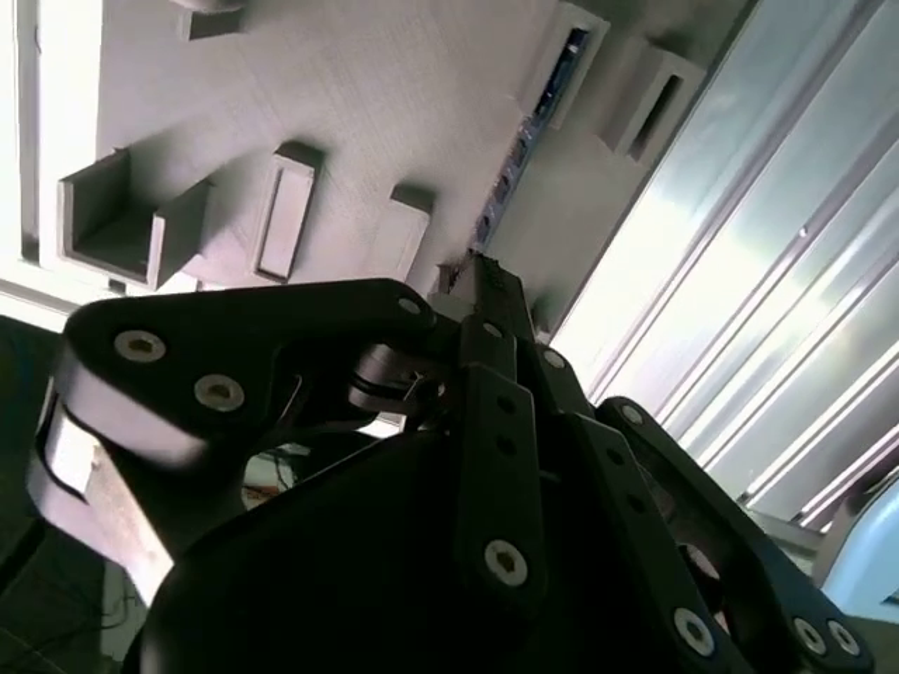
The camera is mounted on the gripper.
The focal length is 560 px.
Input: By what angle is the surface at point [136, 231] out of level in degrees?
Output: 82°
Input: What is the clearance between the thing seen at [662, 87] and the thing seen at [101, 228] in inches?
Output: 6.1in
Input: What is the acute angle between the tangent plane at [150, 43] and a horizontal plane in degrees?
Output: 0°
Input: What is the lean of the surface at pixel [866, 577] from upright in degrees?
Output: 87°
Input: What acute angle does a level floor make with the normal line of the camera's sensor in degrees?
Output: 57°
